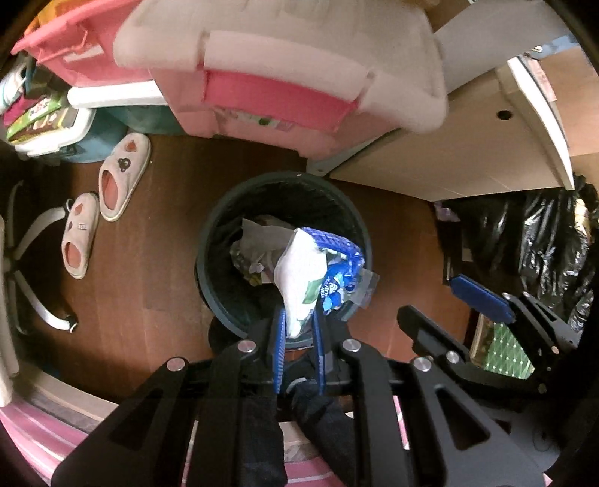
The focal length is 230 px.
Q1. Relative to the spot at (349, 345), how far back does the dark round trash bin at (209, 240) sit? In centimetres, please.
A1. 22.4 cm

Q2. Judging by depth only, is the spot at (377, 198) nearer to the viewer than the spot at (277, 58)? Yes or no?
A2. No

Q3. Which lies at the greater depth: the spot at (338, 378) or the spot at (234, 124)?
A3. The spot at (234, 124)

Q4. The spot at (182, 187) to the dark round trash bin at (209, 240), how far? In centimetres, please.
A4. 34.8 cm

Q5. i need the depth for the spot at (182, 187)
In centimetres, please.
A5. 55.4 cm

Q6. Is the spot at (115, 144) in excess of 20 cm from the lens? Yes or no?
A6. Yes

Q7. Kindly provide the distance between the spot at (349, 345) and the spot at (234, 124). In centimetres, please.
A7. 25.0 cm

